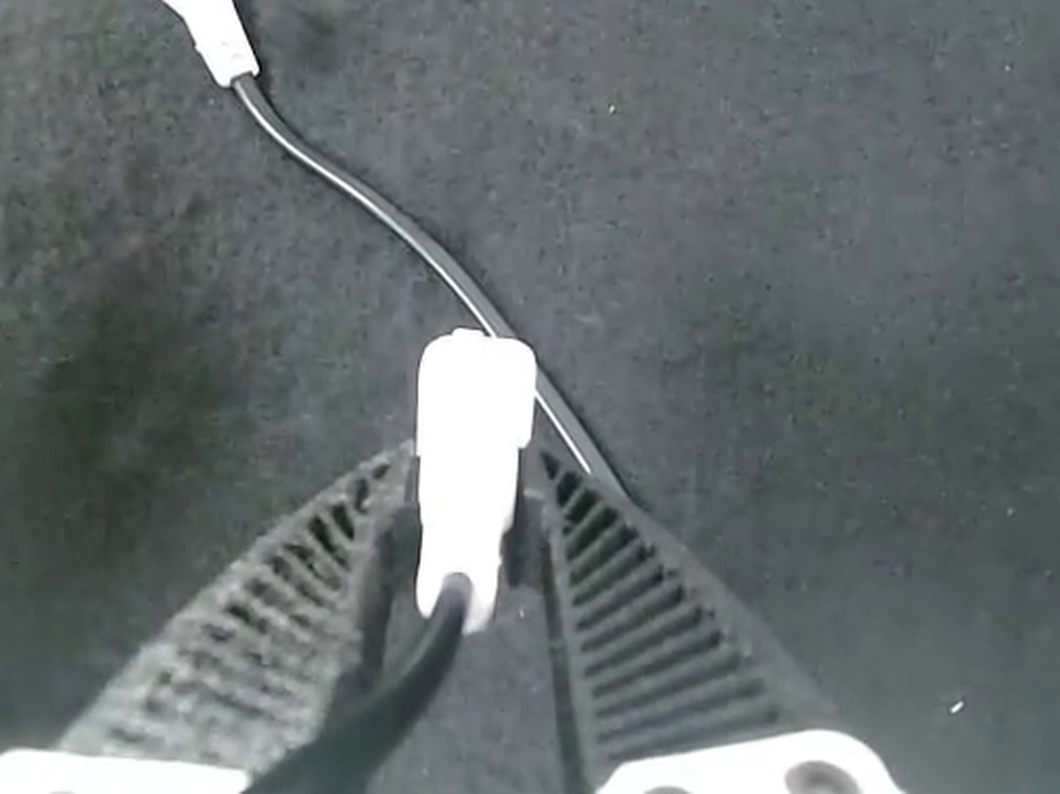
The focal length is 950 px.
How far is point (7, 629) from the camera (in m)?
0.19
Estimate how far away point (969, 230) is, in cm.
18.3
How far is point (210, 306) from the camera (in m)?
0.20
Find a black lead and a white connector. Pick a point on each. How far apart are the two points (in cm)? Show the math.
Black lead: at (375, 719), depth ≈ 9.0 cm
White connector: at (473, 416), depth ≈ 12.5 cm
Gap in the image plane ≈ 2.7 cm
Depth gap = 12.5 - 9.0 = 3.5 cm
Straight-line distance = √(gap in the image plane² + depth gap²) = √(2.7² + 3.5²) = 4.4 cm
